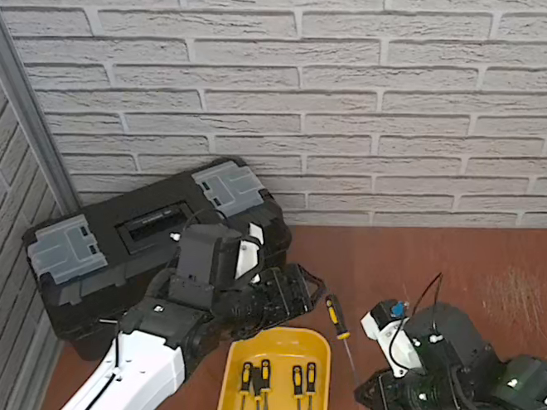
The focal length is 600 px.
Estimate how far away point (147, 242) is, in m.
0.970
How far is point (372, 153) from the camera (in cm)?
113.7
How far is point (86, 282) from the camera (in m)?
0.923
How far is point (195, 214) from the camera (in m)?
1.009
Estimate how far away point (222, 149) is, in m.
1.131
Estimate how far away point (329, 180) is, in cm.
118.5
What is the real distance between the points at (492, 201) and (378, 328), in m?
0.600
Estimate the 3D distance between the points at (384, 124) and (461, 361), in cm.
59.9
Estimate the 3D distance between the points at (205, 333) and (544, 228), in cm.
88.9
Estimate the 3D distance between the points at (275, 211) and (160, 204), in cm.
19.8
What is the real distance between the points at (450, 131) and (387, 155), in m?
0.124
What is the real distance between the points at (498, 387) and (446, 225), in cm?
70.4
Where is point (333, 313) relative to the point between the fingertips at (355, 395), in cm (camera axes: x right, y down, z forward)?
-3.0, -10.9, 0.9
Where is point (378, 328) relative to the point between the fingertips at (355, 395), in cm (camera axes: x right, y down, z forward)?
2.5, -9.4, -6.6
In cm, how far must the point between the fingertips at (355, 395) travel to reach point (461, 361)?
22.4
